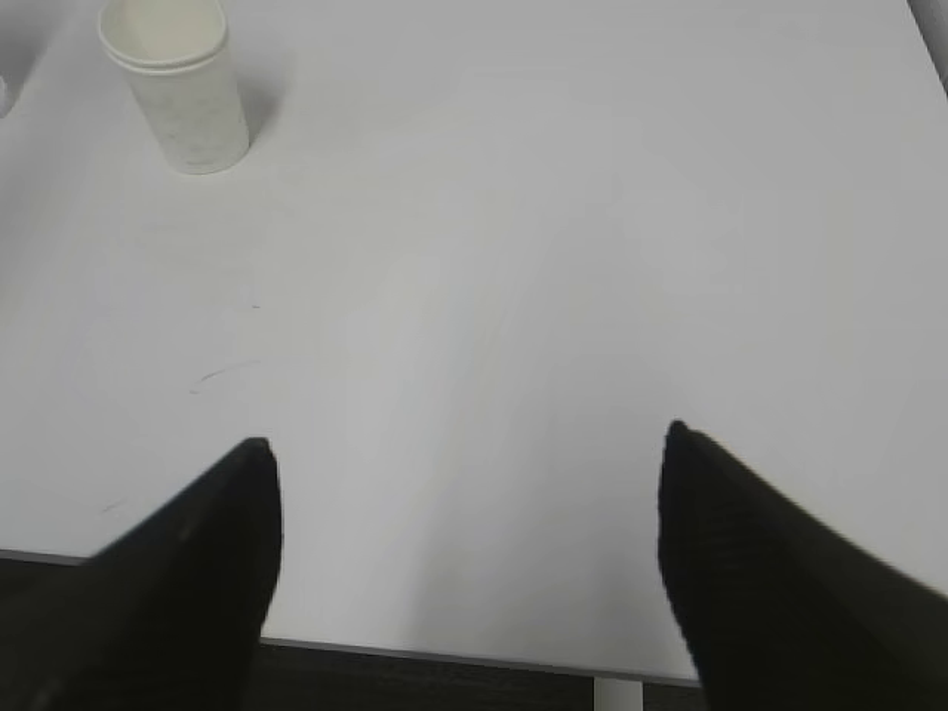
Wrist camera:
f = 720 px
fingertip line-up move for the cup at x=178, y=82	left by 14.7 centimeters, then up by 3.2 centimeters
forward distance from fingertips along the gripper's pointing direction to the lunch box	lunch box not visible
